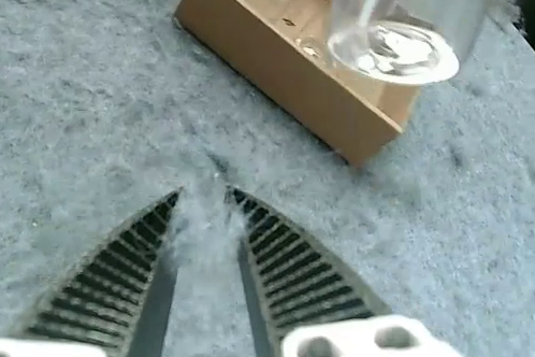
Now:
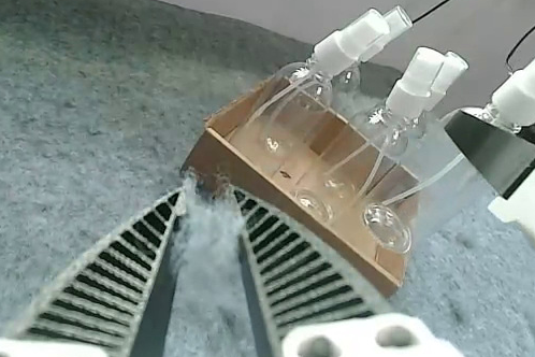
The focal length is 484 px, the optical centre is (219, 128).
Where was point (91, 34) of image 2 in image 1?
out of view
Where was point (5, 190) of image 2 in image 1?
out of view
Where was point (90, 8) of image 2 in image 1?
out of view
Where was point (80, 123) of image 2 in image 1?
out of view
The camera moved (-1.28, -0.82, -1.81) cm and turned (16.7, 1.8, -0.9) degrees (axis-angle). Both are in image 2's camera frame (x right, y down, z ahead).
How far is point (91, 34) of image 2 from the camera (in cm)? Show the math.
In image 1: out of view, so can't triangulate
Depth by eye ≈ 40.3 cm
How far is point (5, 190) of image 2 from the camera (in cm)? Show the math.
In image 1: out of view, so can't triangulate
Depth by eye ≈ 24.9 cm
